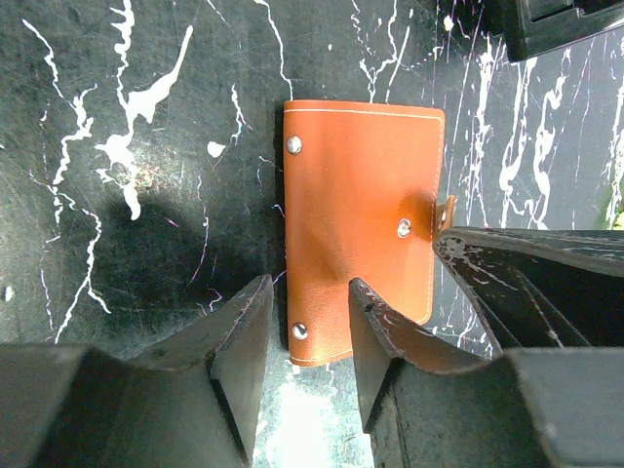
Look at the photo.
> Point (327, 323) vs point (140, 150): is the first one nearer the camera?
No
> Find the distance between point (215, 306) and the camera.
14.3 cm
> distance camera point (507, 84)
22.2 cm
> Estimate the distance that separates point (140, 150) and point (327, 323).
9.5 cm
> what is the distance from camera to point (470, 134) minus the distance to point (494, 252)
7.4 cm
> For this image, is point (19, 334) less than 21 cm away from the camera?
Yes
